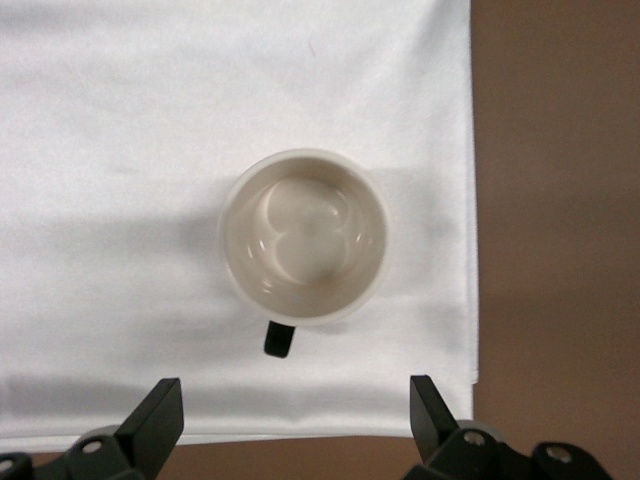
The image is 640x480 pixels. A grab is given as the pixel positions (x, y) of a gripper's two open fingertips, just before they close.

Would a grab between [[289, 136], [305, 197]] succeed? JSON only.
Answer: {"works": true}

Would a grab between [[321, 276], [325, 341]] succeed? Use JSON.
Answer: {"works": true}

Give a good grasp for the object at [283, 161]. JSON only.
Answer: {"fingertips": [[213, 307], [284, 261]]}

